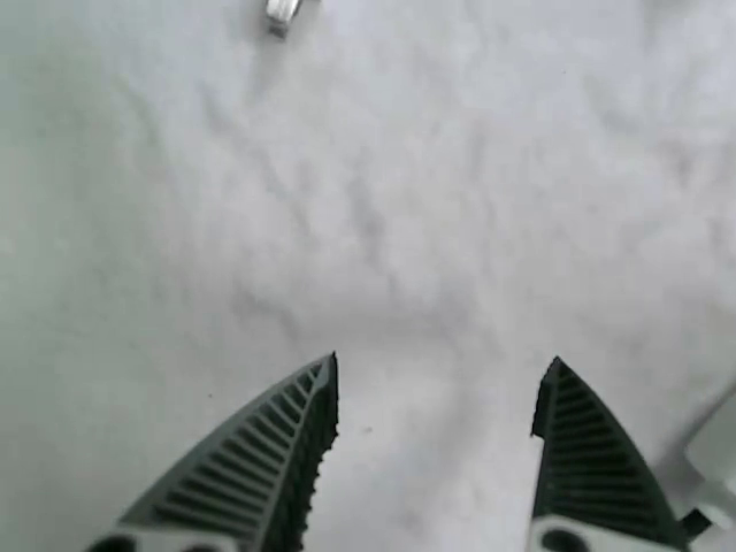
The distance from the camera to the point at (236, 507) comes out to 3.3 in.
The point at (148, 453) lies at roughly 5.9 in from the camera.
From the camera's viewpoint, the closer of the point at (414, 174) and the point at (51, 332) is the point at (414, 174).
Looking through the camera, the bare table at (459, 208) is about 5.0 in away.
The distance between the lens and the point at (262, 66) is 5.0 in.
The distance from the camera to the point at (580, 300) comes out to 5.0 in.
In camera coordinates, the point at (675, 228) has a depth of 4.8 in.
